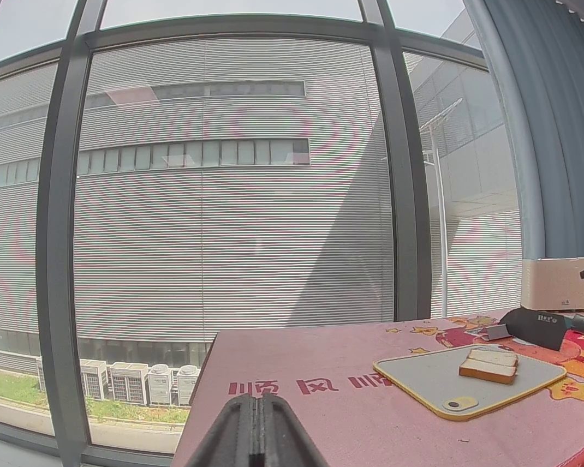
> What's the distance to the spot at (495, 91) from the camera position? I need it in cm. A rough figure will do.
127
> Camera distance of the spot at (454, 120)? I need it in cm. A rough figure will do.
126
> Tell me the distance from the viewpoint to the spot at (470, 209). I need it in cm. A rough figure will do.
123
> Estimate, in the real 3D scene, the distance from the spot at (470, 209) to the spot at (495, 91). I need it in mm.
660
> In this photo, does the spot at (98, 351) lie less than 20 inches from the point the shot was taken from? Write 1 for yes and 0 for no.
0
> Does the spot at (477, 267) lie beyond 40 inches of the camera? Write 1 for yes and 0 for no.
1
